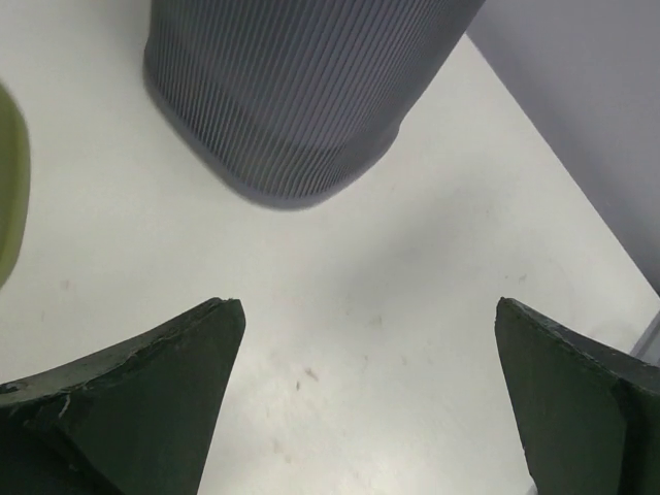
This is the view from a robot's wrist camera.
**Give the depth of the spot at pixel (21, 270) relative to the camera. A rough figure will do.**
Approx. 15 inches.

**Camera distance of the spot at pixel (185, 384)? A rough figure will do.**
Approx. 4 inches.

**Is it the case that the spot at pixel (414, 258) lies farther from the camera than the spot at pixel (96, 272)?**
Yes.

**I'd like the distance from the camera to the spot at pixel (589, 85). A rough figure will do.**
Approx. 25 inches.

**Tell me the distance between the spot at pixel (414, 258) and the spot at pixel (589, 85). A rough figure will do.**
Approx. 17 inches.

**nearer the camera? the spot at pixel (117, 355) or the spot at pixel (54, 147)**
The spot at pixel (117, 355).

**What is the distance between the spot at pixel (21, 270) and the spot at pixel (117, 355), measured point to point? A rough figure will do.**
Approx. 13 inches.

